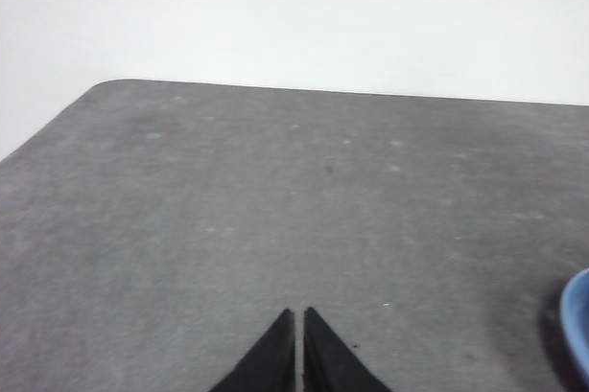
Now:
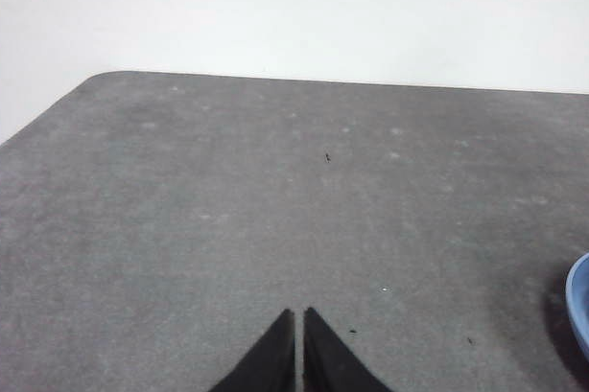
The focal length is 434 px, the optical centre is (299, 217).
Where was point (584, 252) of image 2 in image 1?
[581, 269]
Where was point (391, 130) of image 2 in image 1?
[392, 142]
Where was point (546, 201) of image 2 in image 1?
[542, 216]
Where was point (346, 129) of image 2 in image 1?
[347, 141]
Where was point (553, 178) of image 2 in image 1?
[549, 193]
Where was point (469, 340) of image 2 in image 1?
[468, 356]
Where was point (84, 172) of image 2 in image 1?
[92, 183]
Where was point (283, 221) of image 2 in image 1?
[287, 235]
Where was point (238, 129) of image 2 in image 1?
[242, 140]
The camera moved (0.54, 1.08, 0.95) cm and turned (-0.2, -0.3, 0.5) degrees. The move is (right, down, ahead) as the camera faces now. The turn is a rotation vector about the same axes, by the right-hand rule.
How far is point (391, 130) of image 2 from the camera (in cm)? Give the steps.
Same point in image 1: (392, 142)
Lens distortion: small
Without the rotation = (392, 142) rotated by (0.2, 0.3, -0.5) degrees = (394, 140)
Parallax in y = 140 − 130 = 10 px
Pixels from centre = 140 − 217 = -77 px
Depth = (focal length × move down − pixels from centre × move ahead) ÷ parallax = (434 × 1.08 − (-77) × 0.95) ÷ 10 = (468.72 − (-73.15)) ÷ 10 = 541.87 ÷ 10 = 54.2 cm
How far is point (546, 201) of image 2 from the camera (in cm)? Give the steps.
Same point in image 1: (542, 216)
Lens distortion: small
Without the rotation = (542, 216) rotated by (0.2, 0.3, -0.5) degrees = (545, 212)
Parallax in y = 212 − 201 = 11 px
Pixels from centre = 212 − 217 = -5 px
Depth = (focal length × move down − pixels from centre × move ahead) ÷ parallax = (434 × 1.08 − (-5) × 0.95) ÷ 11 = (468.72 − (-4.75)) ÷ 11 = 473.47 ÷ 11 = 43.0 cm
